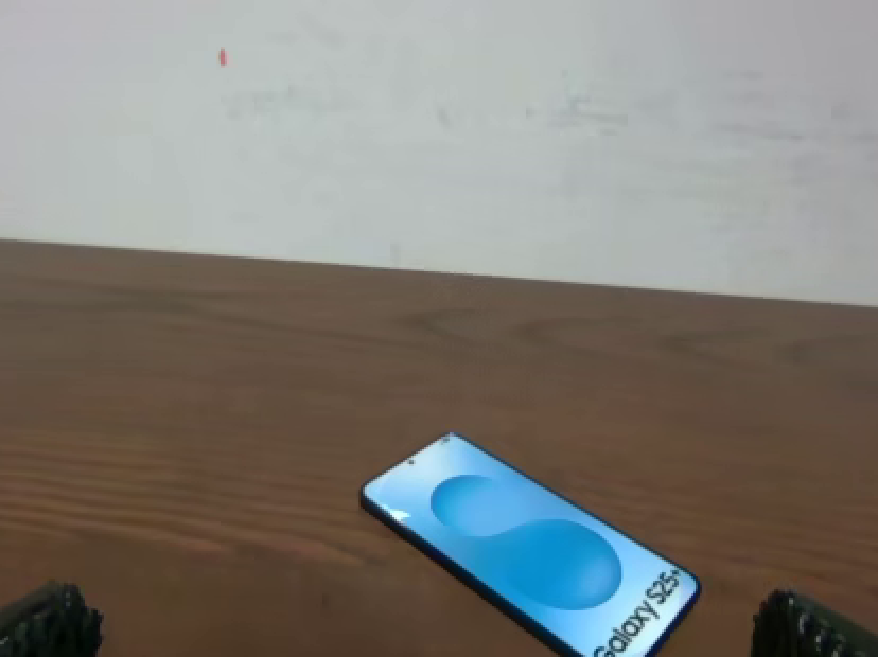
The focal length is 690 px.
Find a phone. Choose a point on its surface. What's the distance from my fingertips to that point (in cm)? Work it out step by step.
Where the fingertips would meet: pixel (422, 626), depth ≈ 9.5 cm
Phone: pixel (596, 594), depth ≈ 30.4 cm
Ahead = object depth − fingertip depth = 30.4 − 9.5 = 20.9 cm
Right of the fingertips ≈ 7.5 cm
Down from the fingertips ≈ 6.0 cm
Total distance = √(ahead² + right² + down²) = √(20.9² + 7.5² + 6.0²) = 23.0 cm
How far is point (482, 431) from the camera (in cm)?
41.4
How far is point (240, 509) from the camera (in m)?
0.34
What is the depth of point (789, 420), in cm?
44.5
